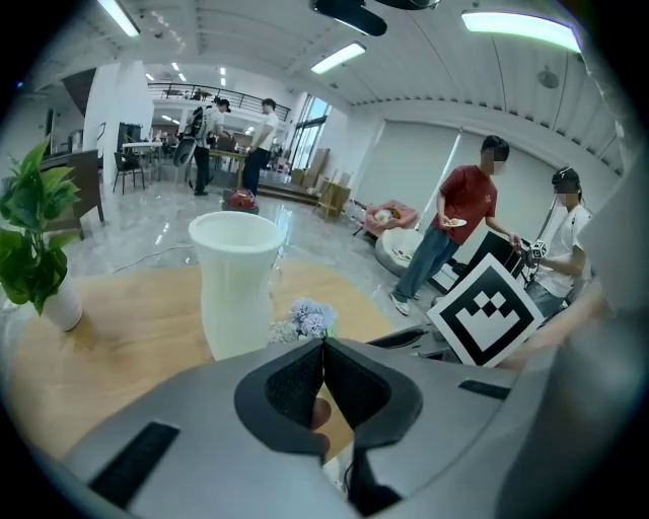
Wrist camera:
Estimate how far from the lens the vase at column 238, row 285 is. -> ~0.1 m
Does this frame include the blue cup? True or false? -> False
Work out how far the spot at column 412, row 170 is from the camera's viewpoint. -> ~2.4 m
What's the camera's distance to the spot at column 334, row 299? -> ~0.4 m
